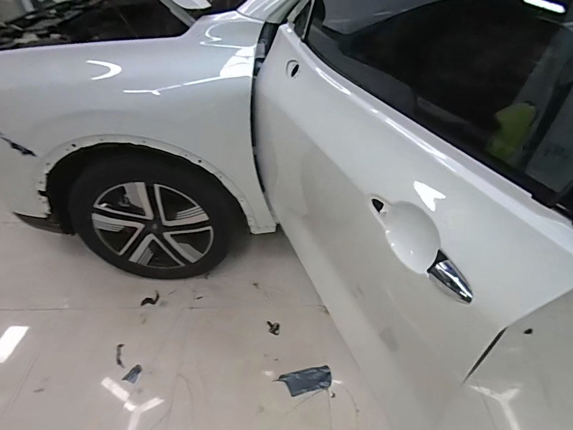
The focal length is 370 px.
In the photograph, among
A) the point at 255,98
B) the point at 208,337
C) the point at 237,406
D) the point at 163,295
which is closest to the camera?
the point at 255,98

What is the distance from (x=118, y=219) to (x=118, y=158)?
14.16 inches

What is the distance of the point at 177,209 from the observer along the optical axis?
62.85 inches

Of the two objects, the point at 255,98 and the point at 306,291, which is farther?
the point at 306,291

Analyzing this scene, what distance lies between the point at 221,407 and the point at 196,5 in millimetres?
1474

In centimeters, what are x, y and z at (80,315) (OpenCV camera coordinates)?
(-100.3, 48.9, 178.1)

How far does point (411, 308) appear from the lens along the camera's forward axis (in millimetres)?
1330

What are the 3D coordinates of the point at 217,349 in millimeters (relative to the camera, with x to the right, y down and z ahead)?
(-301, 586, 1598)

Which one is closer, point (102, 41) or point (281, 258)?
point (102, 41)

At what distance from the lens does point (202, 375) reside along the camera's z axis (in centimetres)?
151.7

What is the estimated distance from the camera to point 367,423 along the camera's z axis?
4.409ft

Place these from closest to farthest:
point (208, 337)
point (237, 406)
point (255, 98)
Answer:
point (255, 98)
point (237, 406)
point (208, 337)

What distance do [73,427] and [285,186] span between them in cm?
121.6

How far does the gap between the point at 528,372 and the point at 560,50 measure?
4.309ft

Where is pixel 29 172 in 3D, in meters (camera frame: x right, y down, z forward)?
(-1.002, -0.166, 1.424)

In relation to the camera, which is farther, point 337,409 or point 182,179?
point 182,179

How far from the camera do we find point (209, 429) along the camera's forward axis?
136.0 cm

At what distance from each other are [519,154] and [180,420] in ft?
5.41

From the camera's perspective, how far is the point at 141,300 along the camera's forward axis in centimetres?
178.1

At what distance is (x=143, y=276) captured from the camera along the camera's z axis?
1875 millimetres

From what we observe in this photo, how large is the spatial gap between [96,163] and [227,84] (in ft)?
2.02

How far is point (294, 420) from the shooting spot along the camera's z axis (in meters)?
1.37

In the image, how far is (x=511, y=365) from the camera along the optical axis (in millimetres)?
1662
